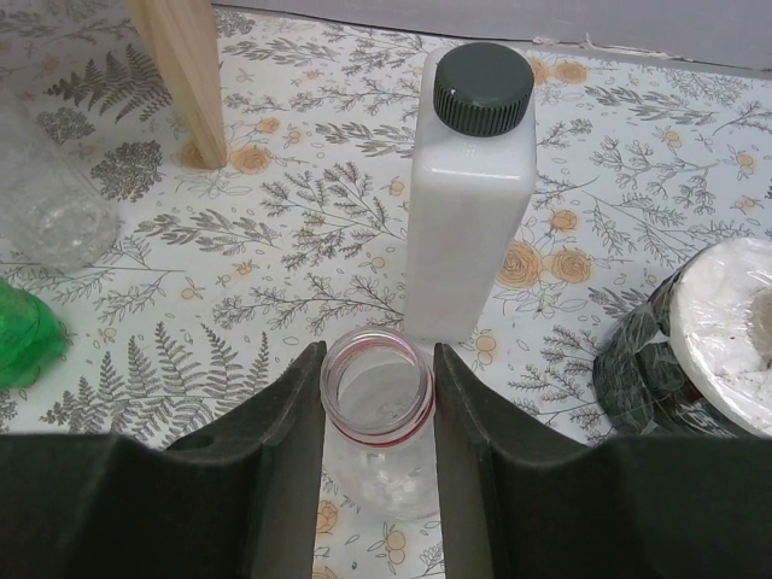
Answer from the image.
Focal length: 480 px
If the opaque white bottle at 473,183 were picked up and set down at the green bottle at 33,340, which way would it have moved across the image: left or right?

Left.

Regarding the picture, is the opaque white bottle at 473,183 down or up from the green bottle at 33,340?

Up.

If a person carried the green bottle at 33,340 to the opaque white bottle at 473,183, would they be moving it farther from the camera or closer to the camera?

Closer.

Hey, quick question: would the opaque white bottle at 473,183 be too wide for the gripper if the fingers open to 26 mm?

Yes.

